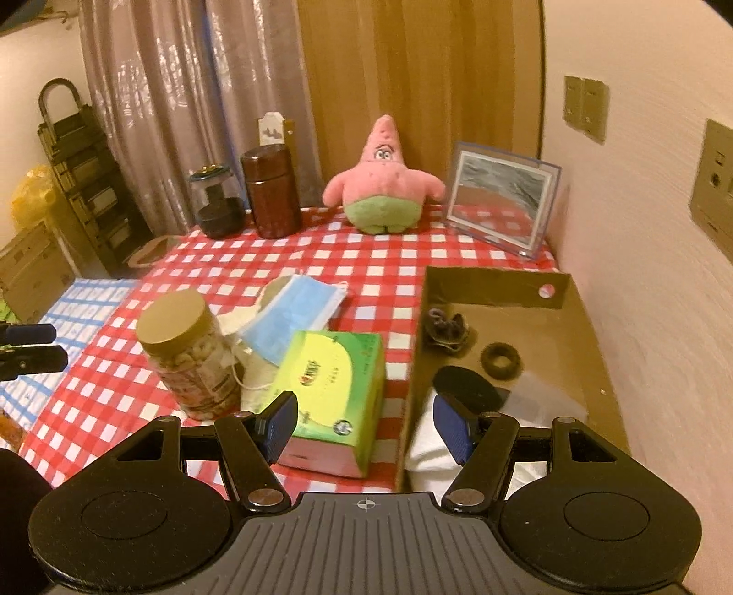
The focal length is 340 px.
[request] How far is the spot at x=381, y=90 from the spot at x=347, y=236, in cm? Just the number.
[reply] 32.6
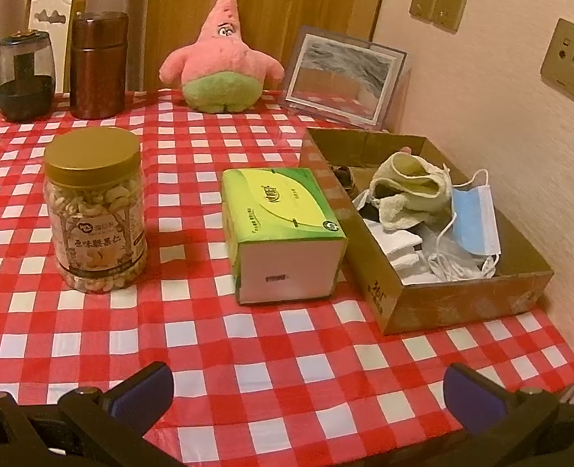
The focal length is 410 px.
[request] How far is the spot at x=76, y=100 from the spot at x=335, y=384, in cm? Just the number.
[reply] 66.7
